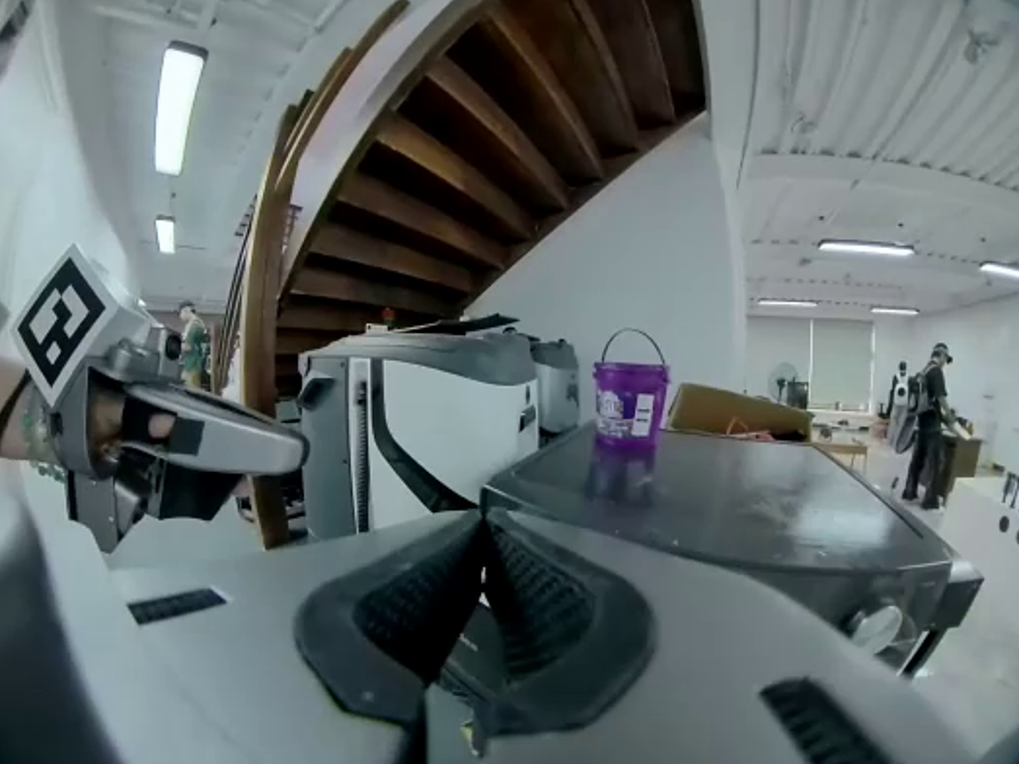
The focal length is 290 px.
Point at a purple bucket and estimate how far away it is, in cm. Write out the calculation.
Position in the image: (628, 388)
Endpoints: (597, 388), (665, 388)
Size in pixels = 665 - 597 = 68 px
True size: about 13.9 cm
Distance = focal length * true size / size in pixels = 290 * 13.9 / 68 = 59.3 cm
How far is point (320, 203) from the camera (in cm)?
95.9
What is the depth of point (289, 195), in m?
1.19
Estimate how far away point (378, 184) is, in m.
1.10
